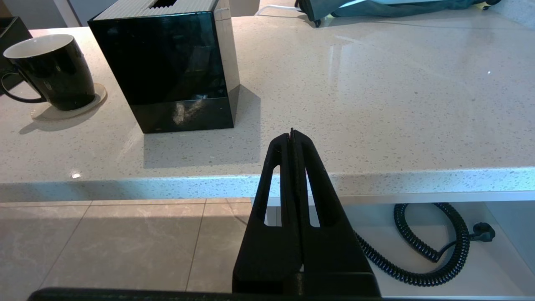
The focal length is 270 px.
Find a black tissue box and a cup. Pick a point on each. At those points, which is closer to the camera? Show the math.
Black tissue box: pixel (169, 49), depth ≈ 29.4 cm
Cup: pixel (47, 59), depth ≈ 37.2 cm
Comparison: 29.4 < 37.2
Closer: black tissue box
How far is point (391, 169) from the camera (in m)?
0.310
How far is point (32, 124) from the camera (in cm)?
40.4
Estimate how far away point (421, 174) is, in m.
0.309
